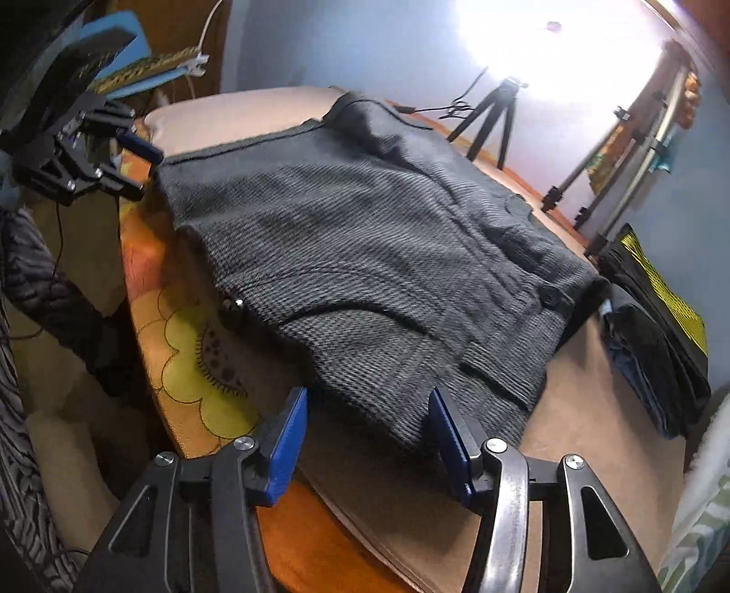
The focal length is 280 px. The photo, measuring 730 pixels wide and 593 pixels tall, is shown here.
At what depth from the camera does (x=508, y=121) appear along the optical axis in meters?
0.35

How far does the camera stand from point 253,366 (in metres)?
0.14

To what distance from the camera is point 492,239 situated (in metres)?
0.22

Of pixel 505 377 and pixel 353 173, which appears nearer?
pixel 505 377

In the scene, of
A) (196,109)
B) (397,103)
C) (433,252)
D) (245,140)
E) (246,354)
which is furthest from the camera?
(397,103)

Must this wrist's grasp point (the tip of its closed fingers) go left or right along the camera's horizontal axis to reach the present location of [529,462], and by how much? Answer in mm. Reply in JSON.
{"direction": "right", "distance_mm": 49}

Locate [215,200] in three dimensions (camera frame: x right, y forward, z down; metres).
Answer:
(-0.106, 0.165, -0.079)

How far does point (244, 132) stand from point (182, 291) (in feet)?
0.91

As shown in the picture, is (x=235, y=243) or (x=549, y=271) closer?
(x=235, y=243)

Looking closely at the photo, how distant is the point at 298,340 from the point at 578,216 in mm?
537

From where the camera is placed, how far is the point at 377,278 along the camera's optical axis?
0.16 meters

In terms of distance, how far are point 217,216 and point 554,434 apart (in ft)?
0.88

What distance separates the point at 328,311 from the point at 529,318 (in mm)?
142

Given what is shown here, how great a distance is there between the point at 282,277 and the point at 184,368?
7.2 cm

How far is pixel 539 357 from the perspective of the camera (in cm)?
16.1

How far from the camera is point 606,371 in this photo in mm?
210

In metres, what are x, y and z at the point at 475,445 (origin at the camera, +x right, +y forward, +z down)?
(0.033, 0.076, 0.040)

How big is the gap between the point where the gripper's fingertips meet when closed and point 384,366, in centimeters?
1.4

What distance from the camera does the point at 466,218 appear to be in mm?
222

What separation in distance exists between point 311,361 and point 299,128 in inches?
11.89

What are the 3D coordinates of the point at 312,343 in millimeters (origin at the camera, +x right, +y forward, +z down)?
(-25, 125, 13)

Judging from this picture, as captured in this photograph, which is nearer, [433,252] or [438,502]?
[438,502]

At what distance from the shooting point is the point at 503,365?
0.505 ft

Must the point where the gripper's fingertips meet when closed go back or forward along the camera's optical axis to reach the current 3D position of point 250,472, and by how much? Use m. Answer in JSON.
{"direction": "back", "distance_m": 0.062}

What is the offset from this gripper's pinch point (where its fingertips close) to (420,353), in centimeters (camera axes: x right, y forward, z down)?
(2.6, 1.8, -1.6)

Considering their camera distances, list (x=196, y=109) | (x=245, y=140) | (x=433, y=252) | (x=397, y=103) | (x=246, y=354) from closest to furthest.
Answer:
(x=246, y=354) → (x=433, y=252) → (x=245, y=140) → (x=196, y=109) → (x=397, y=103)

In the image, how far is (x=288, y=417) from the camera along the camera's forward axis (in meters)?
0.09
